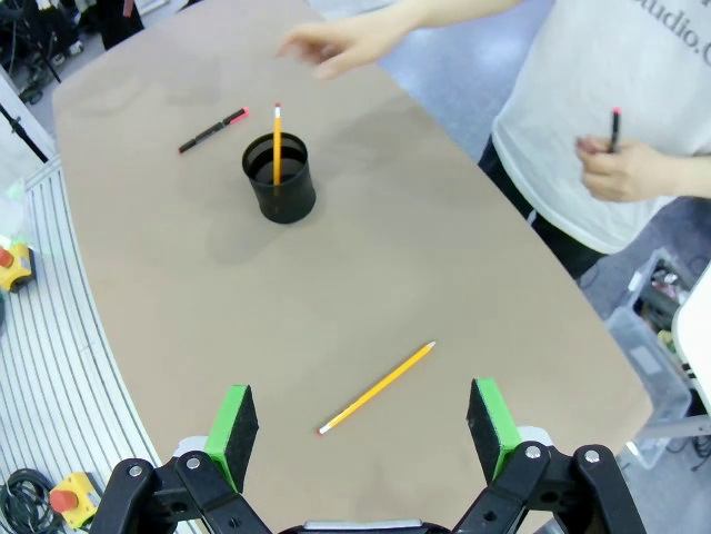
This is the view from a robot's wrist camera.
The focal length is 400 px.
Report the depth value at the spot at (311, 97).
The camera is 63.5 cm from the spot at (311, 97).
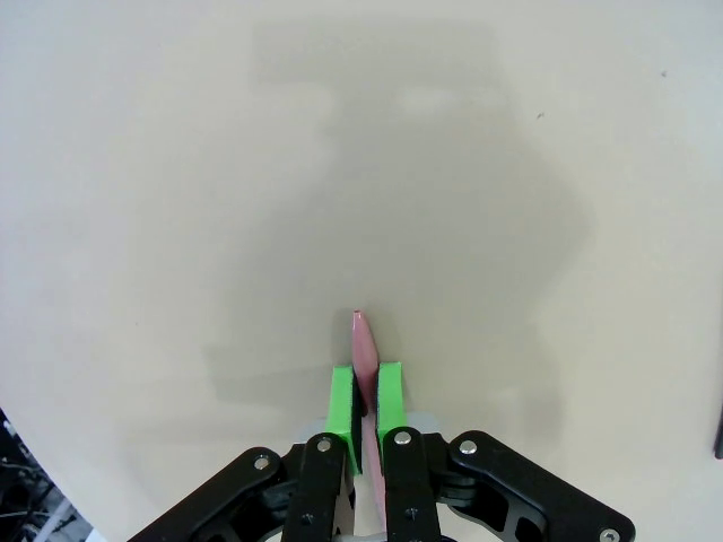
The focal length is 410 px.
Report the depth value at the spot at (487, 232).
The camera is 13.6 cm from the spot at (487, 232).
